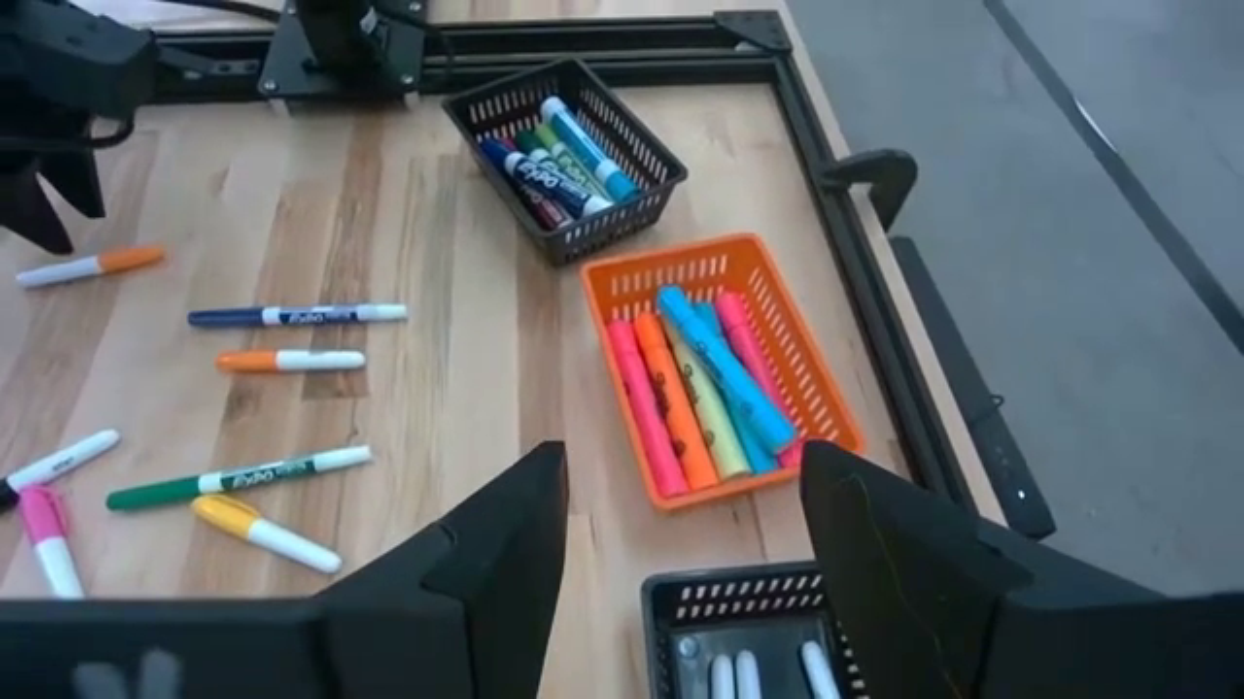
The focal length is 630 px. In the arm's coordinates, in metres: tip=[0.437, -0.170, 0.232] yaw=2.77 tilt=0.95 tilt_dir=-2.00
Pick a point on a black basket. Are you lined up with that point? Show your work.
Black basket: at (494, 109)
Going straight down, the gripper lands at: (607, 659)
Error right in the picture: about -0.095 m
Error up in the picture: about 0.368 m
Picture right, in the arm's axes = (cos(yaw), sin(yaw)) = (cos(2.77), sin(2.77)) = (-0.932, 0.363)
Picture up, in the arm's axes = (-sin(yaw), cos(yaw)) = (-0.363, -0.932)
Move = error right * picture right + error up * picture up = -0.095 * (-0.932, 0.363) + 0.368 * (-0.363, -0.932) = (-0.045, -0.377) m
Goal = tip + move = (0.437, -0.170) + (-0.045, -0.377) = (0.392, -0.547) m
Distance to move = sqrt((-0.045)^2 + (-0.377)^2) = 0.380 m
Lined up (within 0.02 m)? 0.380 >= 0.02, so no
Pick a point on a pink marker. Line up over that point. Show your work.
Pink marker: at (667, 465)
Going straight down, the gripper lands at: (607, 659)
Error right in the picture: about 0.029 m
Error up in the picture: about 0.094 m
Picture right, in the arm's axes = (cos(yaw), sin(yaw)) = (cos(2.77), sin(2.77)) = (-0.932, 0.363)
Picture up, in the arm's axes = (-sin(yaw), cos(yaw)) = (-0.363, -0.932)
Move = error right * picture right + error up * picture up = 0.029 * (-0.932, 0.363) + 0.094 * (-0.363, -0.932) = (-0.061, -0.077) m
Goal = tip + move = (0.437, -0.170) + (-0.061, -0.077) = (0.376, -0.247) m
Distance to move = sqrt((-0.061)^2 + (-0.077)^2) = 0.098 m
Lined up to begin with (within 0.02 m)? 0.098 >= 0.02, so no
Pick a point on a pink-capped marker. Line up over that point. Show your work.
Pink-capped marker: at (41, 507)
Going straight down, the gripper lands at: (607, 659)
Error right in the picture: about -0.300 m
Error up in the picture: about 0.067 m
Picture right, in the arm's axes = (cos(yaw), sin(yaw)) = (cos(2.77), sin(2.77)) = (-0.932, 0.363)
Picture up, in the arm's axes = (-sin(yaw), cos(yaw)) = (-0.363, -0.932)
Move = error right * picture right + error up * picture up = -0.300 * (-0.932, 0.363) + 0.067 * (-0.363, -0.932) = (0.255, -0.171) m
Goal = tip + move = (0.437, -0.170) + (0.255, -0.171) = (0.692, -0.341) m
Distance to move = sqrt(0.255^2 + (-0.171)^2) = 0.307 m
Lined up to begin with (within 0.02 m)? 0.307 >= 0.02, so no
